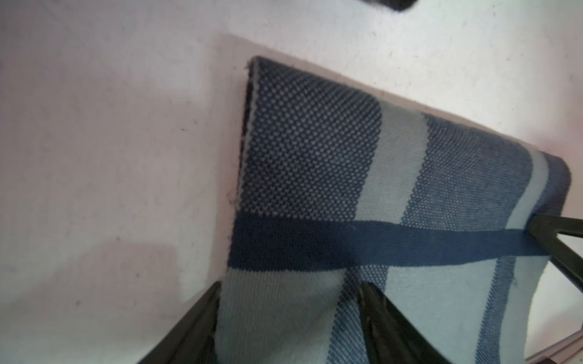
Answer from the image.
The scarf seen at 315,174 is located 5.5 cm from the end effector's fingertips.
